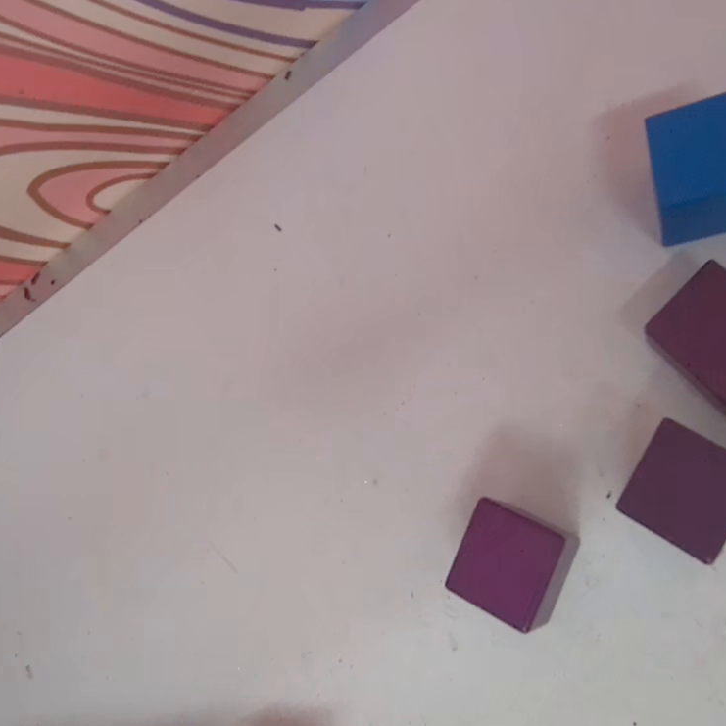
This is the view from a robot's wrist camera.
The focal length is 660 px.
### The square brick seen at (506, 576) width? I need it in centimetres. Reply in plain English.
3.3 cm wide.

